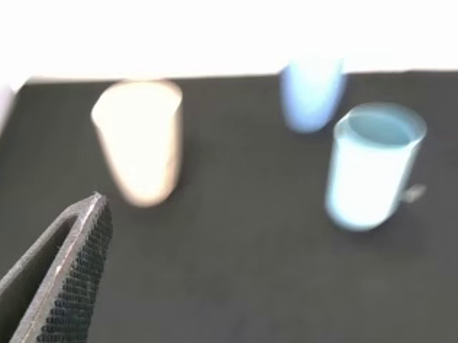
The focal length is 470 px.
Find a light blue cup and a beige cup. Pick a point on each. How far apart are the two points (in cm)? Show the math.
Light blue cup: at (379, 133), depth ~ 45.7 cm
Beige cup: at (138, 107), depth ~ 47.1 cm
Difference in the image plane ~ 24.0 cm
Depth difference = 47.1 - 45.7 = 1.4 cm
Distance = sqrt(difference in the image plane**2 + depth difference**2) = sqrt(24.0**2 + 1.4**2) = 24.0 cm
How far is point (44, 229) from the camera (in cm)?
47.5
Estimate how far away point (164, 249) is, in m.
0.455
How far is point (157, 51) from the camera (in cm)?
69.4
